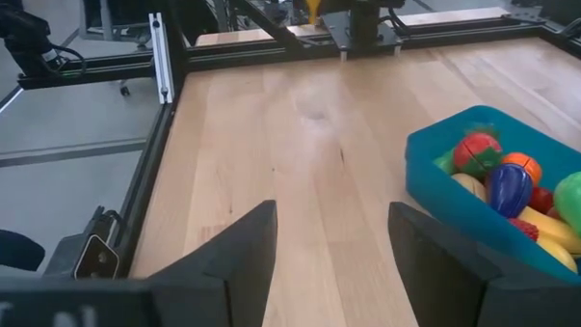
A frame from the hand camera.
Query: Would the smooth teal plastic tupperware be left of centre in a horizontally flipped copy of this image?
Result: Yes.
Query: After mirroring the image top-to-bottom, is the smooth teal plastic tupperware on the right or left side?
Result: Right.
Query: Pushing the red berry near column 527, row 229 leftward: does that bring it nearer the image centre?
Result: Yes.
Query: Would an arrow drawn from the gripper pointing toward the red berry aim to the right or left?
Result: Right.
